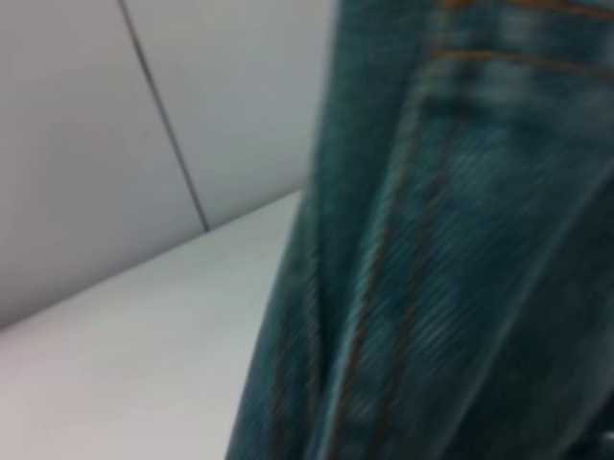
How far does the camera sit from pixel <136, 146>?
around 61.4 centimeters
Which is the more distant of pixel <159, 191> and pixel <16, 84>?
pixel <159, 191>
From this vantage point, how far off is pixel <173, 42>?
around 60.1 centimeters
I'd like the distance from the camera to pixel <75, 139>.
around 58.0 centimeters
So how far is pixel <136, 146> from pixel <16, 84>?
around 12.3 centimeters
